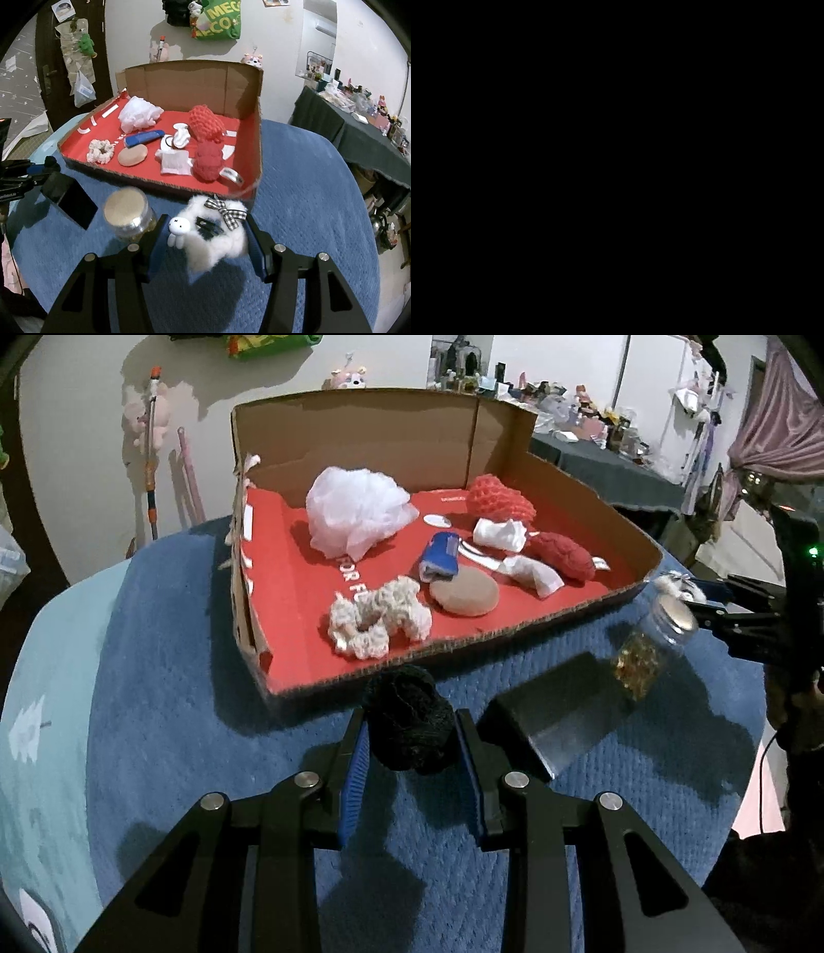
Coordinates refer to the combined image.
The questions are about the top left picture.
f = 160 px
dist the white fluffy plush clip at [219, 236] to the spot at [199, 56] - 1305 millimetres
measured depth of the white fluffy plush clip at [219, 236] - 98 millimetres
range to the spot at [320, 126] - 659 millimetres
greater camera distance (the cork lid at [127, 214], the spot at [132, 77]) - the spot at [132, 77]
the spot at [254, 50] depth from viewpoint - 819 millimetres
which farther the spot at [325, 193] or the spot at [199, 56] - the spot at [199, 56]
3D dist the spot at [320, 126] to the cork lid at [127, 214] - 932 millimetres
